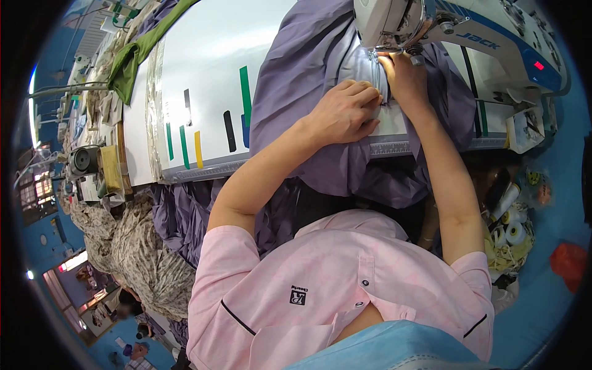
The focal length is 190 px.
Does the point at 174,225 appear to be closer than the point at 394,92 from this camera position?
No

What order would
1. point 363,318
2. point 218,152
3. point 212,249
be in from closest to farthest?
point 363,318, point 212,249, point 218,152

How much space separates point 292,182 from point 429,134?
41.3 cm

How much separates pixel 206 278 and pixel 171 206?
1.837ft

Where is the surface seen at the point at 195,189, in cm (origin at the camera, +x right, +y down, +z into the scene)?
(-35.4, 3.1, 53.8)

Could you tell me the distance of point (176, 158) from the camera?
40.8cm

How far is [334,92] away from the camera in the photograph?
0.273 metres

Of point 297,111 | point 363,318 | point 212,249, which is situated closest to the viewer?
point 363,318

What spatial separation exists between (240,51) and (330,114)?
0.246 meters

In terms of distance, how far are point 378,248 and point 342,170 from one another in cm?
15.6

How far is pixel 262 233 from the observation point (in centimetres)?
55.7

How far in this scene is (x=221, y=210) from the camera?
29.6 centimetres

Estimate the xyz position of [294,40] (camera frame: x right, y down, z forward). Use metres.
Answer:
(-0.021, -0.245, 0.271)

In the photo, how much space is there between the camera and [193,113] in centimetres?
37.2

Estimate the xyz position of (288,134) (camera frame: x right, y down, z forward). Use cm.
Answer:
(-2.8, -7.1, 29.8)

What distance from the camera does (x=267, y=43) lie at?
1.003ft

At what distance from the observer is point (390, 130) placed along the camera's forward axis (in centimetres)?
31.0

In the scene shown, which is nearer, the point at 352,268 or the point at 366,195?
the point at 352,268

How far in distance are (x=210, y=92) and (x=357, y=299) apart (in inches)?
18.56

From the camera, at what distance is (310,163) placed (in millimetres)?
349

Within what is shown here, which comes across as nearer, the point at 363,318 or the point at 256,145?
the point at 363,318

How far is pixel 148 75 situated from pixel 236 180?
49.4 centimetres

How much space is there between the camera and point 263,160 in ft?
0.994
